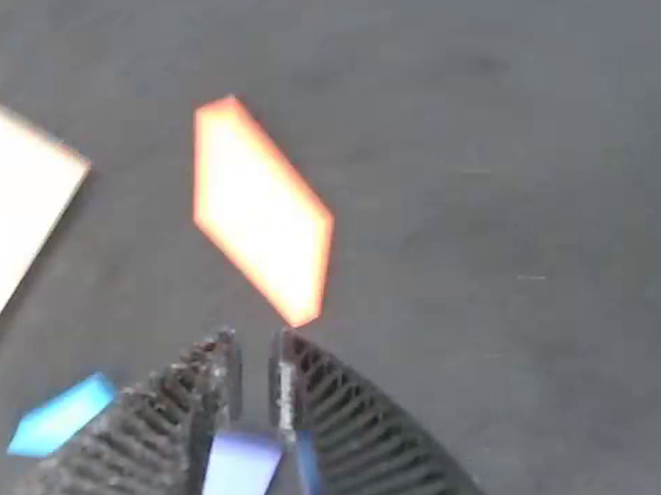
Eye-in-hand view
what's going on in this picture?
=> a ribbed two-finger gripper is over a dark surface with a bright orange-edged flat shape, a blue piece, a pale lavender piece and a big whitish object at the left edge.
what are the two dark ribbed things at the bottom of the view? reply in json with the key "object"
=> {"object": "gripper fingers"}
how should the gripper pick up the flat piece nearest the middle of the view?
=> pinch it gently by its long sides
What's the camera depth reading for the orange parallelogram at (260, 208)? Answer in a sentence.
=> The depth is 0.194 m.
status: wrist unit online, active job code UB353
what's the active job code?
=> UB353
